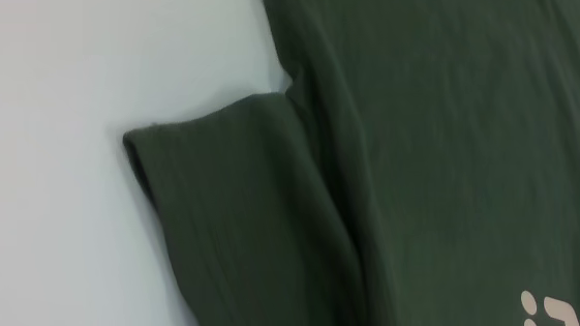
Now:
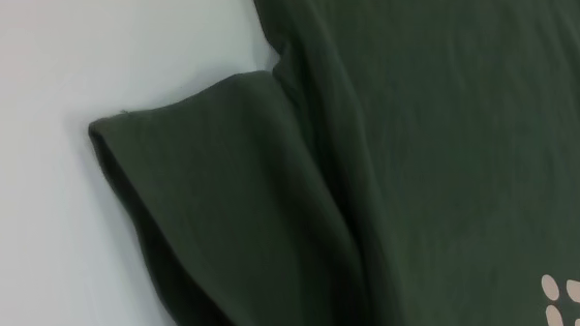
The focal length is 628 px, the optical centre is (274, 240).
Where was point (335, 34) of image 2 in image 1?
[342, 61]
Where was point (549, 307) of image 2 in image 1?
[527, 321]
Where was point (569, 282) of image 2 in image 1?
[546, 298]
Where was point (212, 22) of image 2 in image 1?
[233, 46]
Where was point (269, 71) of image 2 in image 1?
[282, 93]
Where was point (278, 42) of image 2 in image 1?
[292, 68]
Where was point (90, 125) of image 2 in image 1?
[124, 135]
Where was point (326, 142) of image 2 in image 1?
[332, 160]
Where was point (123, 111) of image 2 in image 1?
[153, 123]
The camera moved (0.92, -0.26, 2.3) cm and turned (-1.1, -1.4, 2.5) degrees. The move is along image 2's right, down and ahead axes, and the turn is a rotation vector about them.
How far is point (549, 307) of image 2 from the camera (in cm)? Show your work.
Same point in image 1: (527, 321)
Lens distortion: small
With the camera's turn undone = (527, 321) rotated by (1.1, 1.4, -2.5) degrees = (548, 298)
Parallax in y = 298 − 307 = -9 px, too small to triangulate
Depth by eye ≈ 30.7 cm
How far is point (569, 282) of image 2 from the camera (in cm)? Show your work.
Same point in image 1: (546, 298)
Lens distortion: small
With the camera's turn undone = (546, 298) rotated by (1.1, 1.4, -2.5) degrees = (566, 274)
Parallax in y = 274 − 282 = -8 px, too small to triangulate
Depth by eye ≈ 32.7 cm
